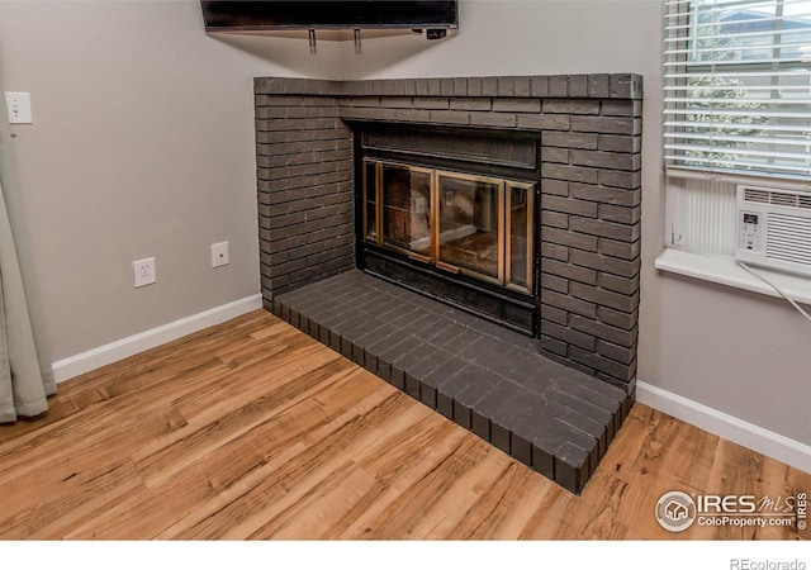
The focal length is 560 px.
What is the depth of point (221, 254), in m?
2.646
